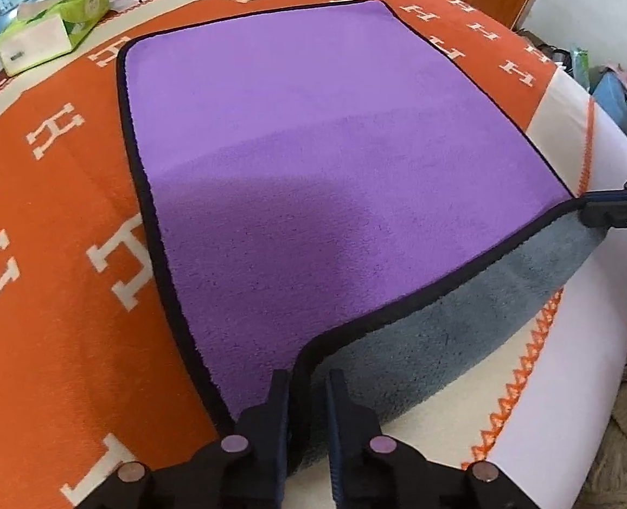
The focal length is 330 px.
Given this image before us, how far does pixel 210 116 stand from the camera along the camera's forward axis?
0.619 feet

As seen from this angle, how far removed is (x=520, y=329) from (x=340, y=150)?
0.145 metres

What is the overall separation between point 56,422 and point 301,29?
1.105 ft

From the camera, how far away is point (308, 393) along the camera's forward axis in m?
0.115

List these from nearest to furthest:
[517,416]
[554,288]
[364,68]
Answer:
[517,416], [554,288], [364,68]

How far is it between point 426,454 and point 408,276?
0.085m

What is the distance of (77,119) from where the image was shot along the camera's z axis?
188mm

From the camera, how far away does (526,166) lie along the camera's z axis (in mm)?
216

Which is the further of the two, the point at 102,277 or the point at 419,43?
the point at 419,43

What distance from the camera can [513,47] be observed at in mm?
364

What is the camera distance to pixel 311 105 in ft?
0.667

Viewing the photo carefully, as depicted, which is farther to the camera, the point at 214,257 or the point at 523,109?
the point at 523,109

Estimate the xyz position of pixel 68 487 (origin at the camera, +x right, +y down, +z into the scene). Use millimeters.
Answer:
(-112, 102, 92)

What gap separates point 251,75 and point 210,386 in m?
0.204

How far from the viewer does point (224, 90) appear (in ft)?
0.661

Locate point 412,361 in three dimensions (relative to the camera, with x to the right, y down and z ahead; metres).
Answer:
(0.042, 0.044, 0.131)

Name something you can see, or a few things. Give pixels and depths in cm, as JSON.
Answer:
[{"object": "orange H-pattern blanket", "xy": [31, 232], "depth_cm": 14.5}, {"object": "purple towel", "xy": [331, 161], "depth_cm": 18.3}]

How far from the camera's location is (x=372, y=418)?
0.286 ft
